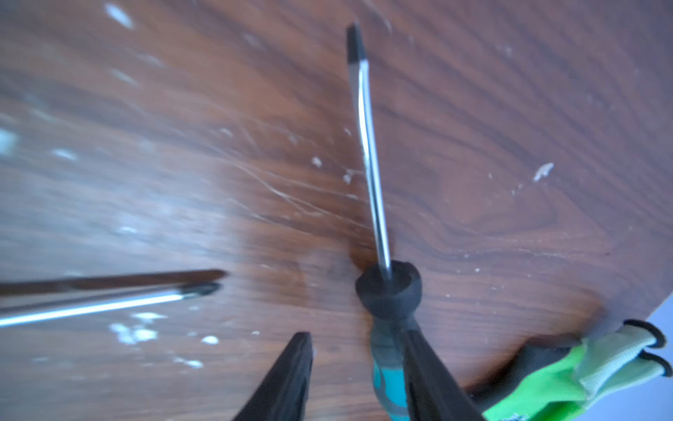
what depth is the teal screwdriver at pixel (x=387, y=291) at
Around 9.9 centimetres.

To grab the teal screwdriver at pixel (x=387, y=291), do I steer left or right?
Right.

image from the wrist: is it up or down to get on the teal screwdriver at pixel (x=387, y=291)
Up.

